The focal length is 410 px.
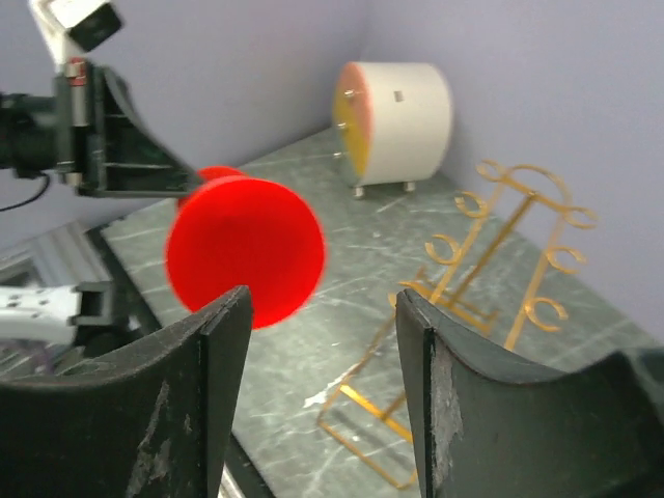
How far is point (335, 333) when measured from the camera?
70.4 centimetres

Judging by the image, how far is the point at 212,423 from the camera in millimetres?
102

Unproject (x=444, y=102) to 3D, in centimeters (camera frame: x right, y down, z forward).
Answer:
(19.6, -27.0, 76.2)

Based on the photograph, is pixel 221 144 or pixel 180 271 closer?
pixel 180 271

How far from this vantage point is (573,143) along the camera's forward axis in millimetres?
717

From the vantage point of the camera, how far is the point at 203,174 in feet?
1.135

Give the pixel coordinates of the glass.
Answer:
(246, 250)

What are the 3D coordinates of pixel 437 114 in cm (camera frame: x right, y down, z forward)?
(18.2, -24.5, 75.9)

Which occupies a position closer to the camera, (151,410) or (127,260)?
(151,410)

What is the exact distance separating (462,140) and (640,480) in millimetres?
936

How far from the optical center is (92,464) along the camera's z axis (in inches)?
2.26

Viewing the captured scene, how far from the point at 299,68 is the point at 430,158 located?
0.351m

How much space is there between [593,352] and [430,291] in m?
0.317

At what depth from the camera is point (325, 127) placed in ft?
3.572

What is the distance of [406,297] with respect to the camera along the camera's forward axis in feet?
0.433

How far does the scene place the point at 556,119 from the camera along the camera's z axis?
72.0 centimetres

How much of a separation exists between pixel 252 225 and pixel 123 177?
16.4 cm

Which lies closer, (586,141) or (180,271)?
(180,271)
